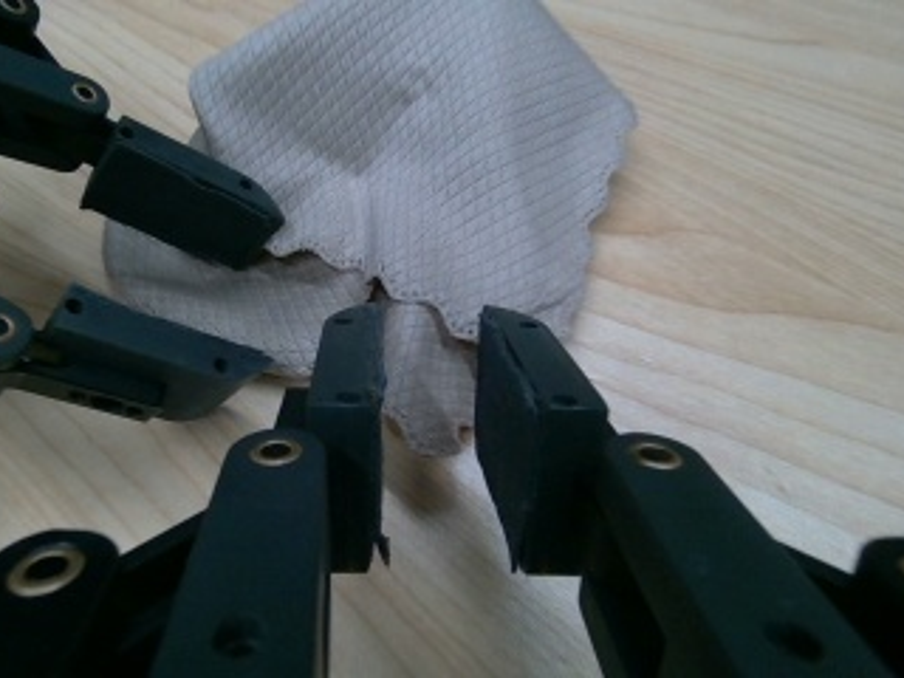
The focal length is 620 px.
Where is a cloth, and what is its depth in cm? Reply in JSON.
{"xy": [425, 120], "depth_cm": 14.6}
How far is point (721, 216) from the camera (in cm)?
15.7
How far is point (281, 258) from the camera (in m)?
0.152
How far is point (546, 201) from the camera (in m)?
0.138
